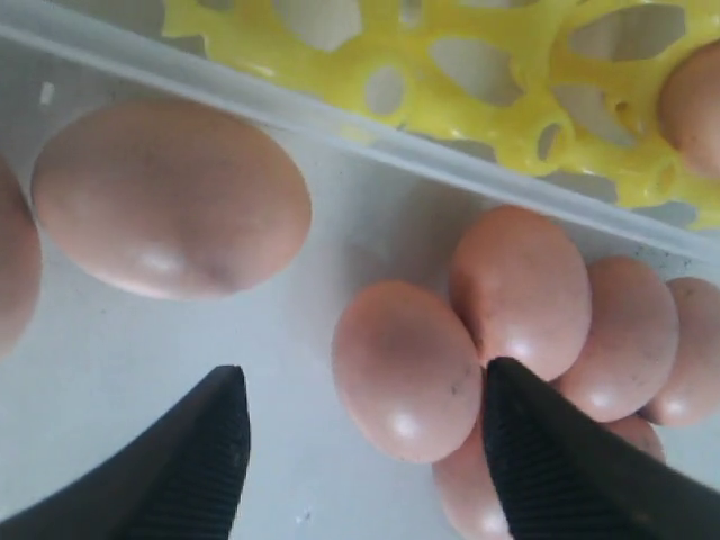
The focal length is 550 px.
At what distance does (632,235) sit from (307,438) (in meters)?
0.150

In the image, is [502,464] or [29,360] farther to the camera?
[29,360]

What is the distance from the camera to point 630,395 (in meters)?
0.187

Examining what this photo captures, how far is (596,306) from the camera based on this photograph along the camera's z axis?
0.187m

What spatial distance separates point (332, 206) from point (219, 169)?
0.199 feet

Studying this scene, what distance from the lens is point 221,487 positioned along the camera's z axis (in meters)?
0.099

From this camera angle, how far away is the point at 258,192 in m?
0.117

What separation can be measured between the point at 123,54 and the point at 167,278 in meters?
0.058

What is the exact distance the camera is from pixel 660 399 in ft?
0.684

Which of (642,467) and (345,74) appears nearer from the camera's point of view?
(642,467)

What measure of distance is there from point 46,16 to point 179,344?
9.0 centimetres

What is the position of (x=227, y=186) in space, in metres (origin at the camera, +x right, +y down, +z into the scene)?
(-0.026, -0.013, 0.112)

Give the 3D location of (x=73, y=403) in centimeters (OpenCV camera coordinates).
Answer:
(-7.8, 4.3, 15.4)

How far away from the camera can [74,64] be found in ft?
0.429

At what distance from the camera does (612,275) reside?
191 millimetres

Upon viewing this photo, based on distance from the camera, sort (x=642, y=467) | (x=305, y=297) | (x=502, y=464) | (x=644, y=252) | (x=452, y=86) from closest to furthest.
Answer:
(x=642, y=467), (x=502, y=464), (x=452, y=86), (x=305, y=297), (x=644, y=252)

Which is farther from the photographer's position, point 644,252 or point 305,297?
point 644,252

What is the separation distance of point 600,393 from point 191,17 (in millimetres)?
166

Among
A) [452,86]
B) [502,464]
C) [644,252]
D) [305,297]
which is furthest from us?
[644,252]

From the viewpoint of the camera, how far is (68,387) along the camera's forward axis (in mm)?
152

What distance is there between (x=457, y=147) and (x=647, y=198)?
57 millimetres

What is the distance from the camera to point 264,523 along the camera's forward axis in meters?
0.194

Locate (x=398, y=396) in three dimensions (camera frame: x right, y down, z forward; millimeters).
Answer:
(11, 39, 145)
